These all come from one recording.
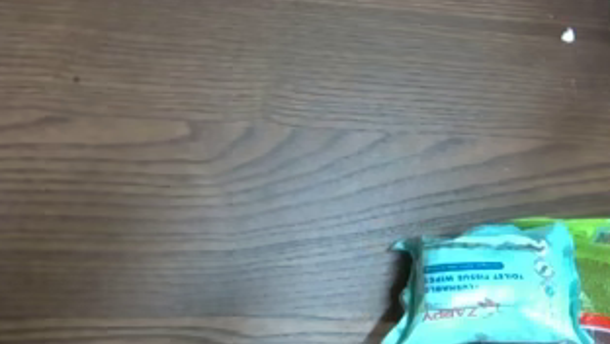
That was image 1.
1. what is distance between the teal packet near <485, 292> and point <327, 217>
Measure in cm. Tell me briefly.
That's roughly 11.2 cm.
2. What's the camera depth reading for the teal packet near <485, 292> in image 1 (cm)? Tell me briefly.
It's roughly 37.6 cm from the lens.
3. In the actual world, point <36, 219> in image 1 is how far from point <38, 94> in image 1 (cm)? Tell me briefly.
Close to 7.8 cm.
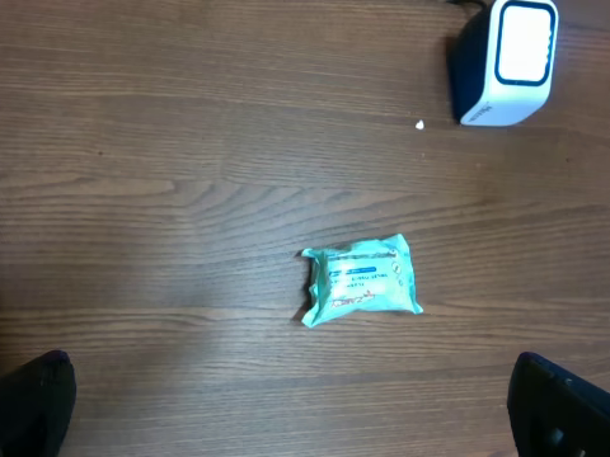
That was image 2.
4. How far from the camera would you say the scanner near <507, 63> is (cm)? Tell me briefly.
It's roughly 44.9 cm from the lens.
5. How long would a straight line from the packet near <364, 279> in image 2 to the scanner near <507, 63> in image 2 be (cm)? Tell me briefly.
roughly 28.3 cm
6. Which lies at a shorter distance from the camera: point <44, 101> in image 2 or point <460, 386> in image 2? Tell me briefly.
The nearer one is point <44, 101> in image 2.
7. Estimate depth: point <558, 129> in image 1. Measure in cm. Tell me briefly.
Close to 45.6 cm.
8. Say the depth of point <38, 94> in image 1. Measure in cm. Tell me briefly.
That's 40.8 cm.
